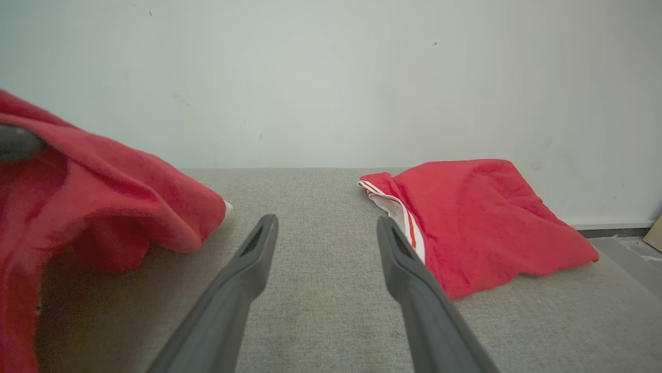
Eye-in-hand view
The camera's distance to the spot at pixel x=140, y=103 comes out to 55 centimetres.
Measured from the camera, the spot at pixel x=381, y=141 is 61 centimetres away.
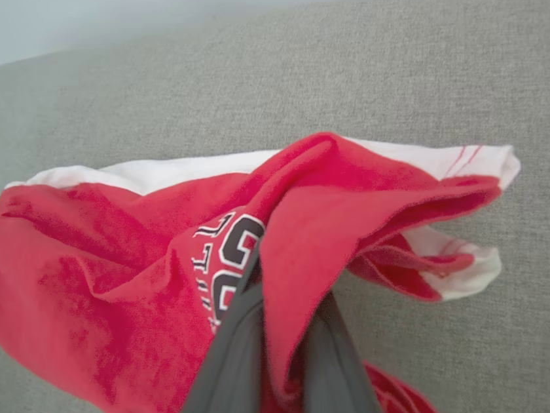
The camera's distance to the spot at pixel x=459, y=371 comes out to 13 centimetres.
Measured from the camera, the spot at pixel x=518, y=159 is 15 centimetres away.
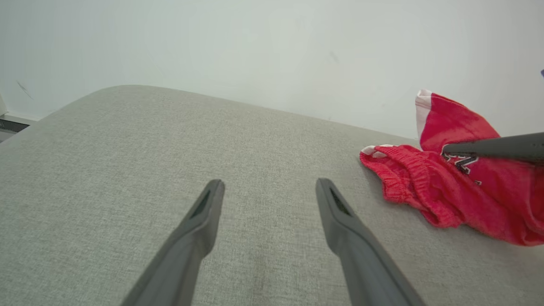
The camera's distance to the spot at pixel x=226, y=168 comes out to 25 centimetres.
Measured from the camera, the garment near x=471, y=194 is 23 centimetres away.
